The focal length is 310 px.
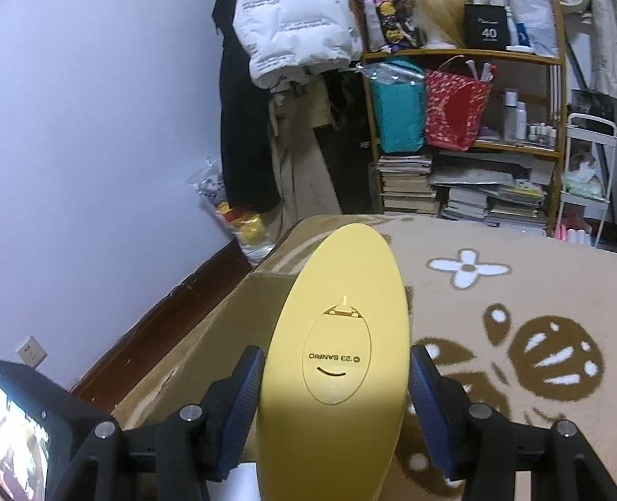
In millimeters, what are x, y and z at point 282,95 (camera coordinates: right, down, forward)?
(-94, -519, 939)

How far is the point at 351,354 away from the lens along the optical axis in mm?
107

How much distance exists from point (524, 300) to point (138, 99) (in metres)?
1.191

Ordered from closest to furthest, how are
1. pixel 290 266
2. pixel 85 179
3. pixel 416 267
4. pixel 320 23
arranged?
1. pixel 416 267
2. pixel 290 266
3. pixel 320 23
4. pixel 85 179

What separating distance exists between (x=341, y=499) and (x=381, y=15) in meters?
1.114

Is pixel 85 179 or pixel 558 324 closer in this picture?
pixel 558 324

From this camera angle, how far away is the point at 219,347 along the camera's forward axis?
0.765 ft

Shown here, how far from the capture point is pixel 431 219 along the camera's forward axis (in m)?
0.525

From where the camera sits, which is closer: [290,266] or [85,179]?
[290,266]

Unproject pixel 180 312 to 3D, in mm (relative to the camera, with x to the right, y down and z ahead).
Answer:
(-520, 241, 1158)

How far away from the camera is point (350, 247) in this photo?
13.8 cm

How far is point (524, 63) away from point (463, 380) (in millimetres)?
1203

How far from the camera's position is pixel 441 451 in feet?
0.210

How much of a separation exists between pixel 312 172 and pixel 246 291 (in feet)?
2.972

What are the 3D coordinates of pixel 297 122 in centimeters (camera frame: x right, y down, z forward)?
(-4.3, -44.9, 102.4)

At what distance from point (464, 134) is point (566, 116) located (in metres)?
0.373

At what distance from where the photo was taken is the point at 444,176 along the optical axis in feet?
3.349

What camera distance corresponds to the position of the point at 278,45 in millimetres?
665

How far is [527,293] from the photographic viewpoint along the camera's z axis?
1.010 feet

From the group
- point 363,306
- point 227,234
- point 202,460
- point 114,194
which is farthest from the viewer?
point 227,234

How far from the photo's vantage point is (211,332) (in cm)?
22.6

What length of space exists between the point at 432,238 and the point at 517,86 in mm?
937

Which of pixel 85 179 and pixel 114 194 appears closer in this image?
pixel 85 179
